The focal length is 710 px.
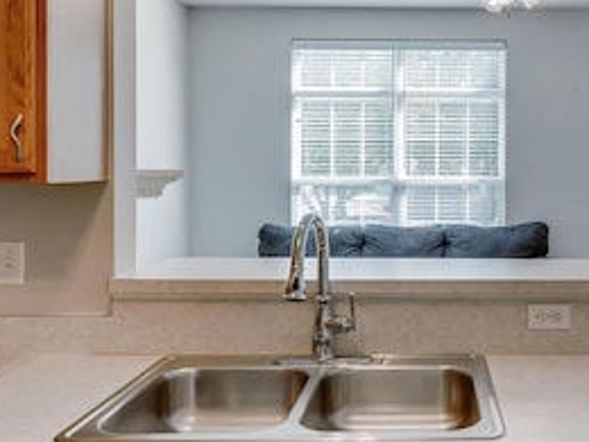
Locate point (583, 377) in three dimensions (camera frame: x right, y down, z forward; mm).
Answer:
(657, 360, 1546)

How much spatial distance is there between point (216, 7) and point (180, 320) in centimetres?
454

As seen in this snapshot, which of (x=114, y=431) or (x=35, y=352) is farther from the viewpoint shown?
(x=35, y=352)

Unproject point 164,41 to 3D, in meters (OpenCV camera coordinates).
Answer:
(-0.91, -1.33, 5.53)

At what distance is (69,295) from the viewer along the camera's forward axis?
201 centimetres

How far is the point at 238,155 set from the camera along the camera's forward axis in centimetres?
604

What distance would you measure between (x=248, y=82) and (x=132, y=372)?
4431 millimetres

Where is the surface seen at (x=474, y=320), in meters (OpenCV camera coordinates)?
(0.46, 0.26, 1.78)

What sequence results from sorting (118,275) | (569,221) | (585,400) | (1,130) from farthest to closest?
(569,221) > (118,275) > (1,130) > (585,400)

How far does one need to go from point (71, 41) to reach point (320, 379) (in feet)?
3.15

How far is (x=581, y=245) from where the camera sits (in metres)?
5.60

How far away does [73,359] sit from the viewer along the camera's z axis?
1943 millimetres

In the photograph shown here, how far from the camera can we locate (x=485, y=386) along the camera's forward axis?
1.52 metres

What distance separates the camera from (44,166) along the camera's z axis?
65.1 inches

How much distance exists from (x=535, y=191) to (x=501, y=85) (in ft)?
3.05

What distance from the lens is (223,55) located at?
237 inches

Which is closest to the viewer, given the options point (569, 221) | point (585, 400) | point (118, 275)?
point (585, 400)

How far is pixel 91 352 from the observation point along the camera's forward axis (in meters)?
1.98

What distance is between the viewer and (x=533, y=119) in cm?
557

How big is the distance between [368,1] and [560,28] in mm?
1603

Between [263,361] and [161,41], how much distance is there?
13.5ft

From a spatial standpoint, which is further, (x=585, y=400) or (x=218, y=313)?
(x=218, y=313)

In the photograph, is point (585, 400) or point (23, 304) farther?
point (23, 304)
